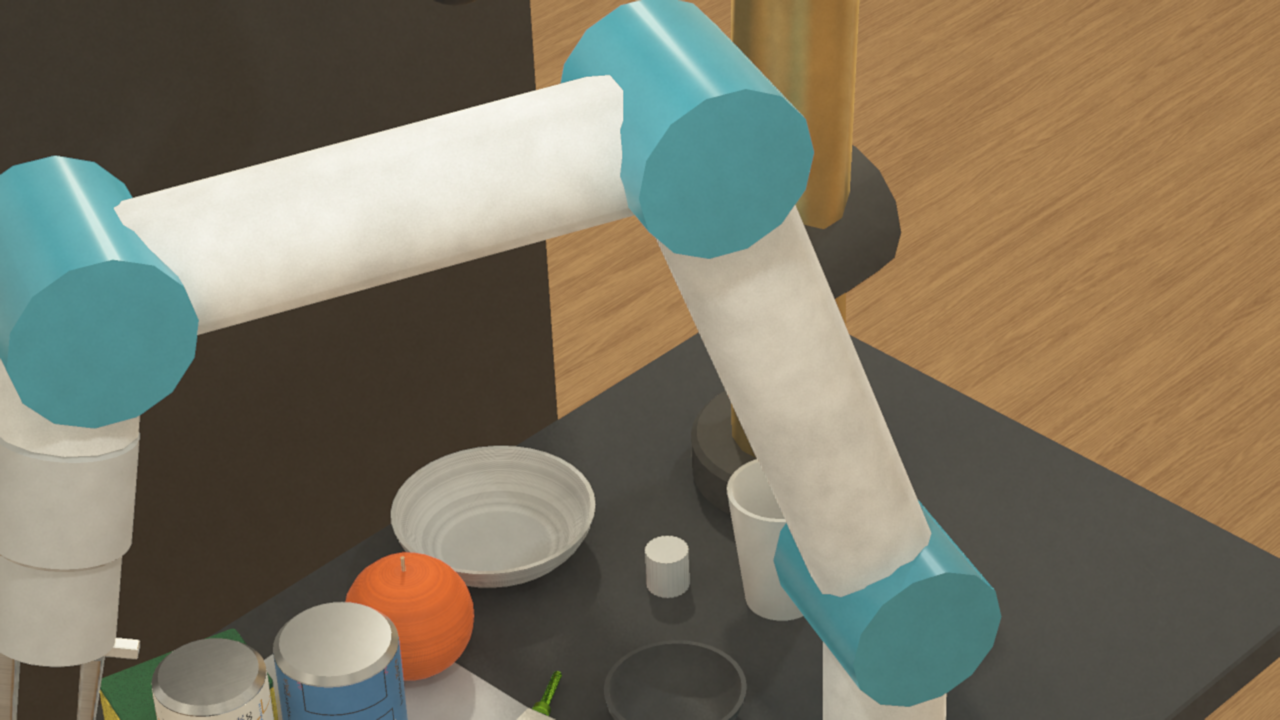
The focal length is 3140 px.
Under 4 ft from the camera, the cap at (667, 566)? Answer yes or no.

No.

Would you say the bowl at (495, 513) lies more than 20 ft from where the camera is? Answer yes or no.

No.

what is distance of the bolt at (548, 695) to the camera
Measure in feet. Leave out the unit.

6.4

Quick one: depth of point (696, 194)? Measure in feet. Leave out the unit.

4.9

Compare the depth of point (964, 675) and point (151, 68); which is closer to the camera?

point (964, 675)

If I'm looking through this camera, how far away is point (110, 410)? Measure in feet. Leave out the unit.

4.8

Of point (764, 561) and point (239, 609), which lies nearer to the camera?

point (764, 561)

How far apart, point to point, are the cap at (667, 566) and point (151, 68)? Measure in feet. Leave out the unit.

1.6

